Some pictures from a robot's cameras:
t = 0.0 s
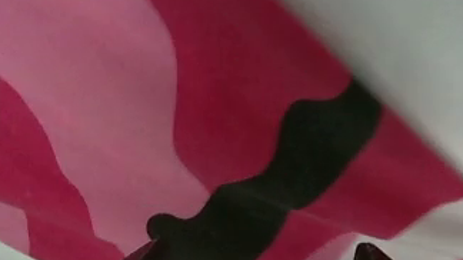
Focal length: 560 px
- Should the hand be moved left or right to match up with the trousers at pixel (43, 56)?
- left
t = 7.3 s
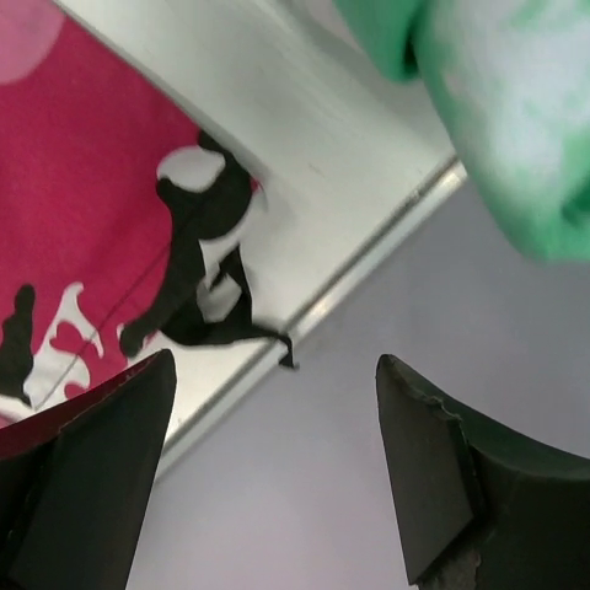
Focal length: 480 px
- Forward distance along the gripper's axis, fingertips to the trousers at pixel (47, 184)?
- 94 millimeters
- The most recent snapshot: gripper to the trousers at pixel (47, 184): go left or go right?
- left
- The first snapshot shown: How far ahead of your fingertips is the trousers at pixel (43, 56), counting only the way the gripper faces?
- 64 millimeters
